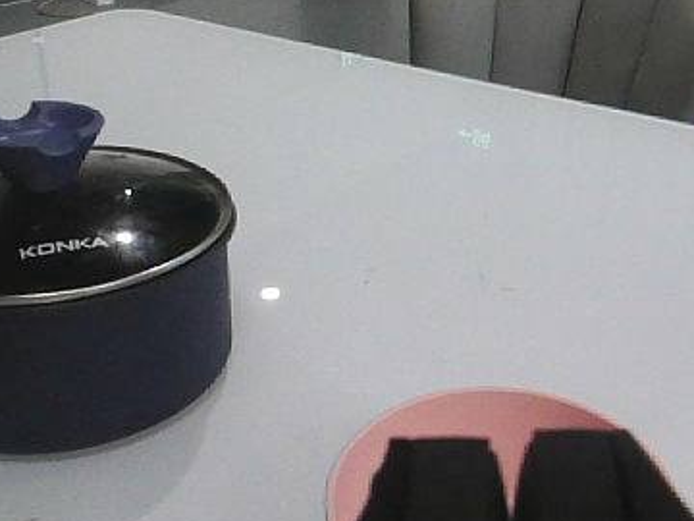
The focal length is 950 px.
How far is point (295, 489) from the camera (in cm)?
44.2
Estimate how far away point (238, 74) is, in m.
0.975
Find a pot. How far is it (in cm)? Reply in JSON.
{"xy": [54, 313], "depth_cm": 40.7}
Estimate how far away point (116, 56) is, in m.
0.996
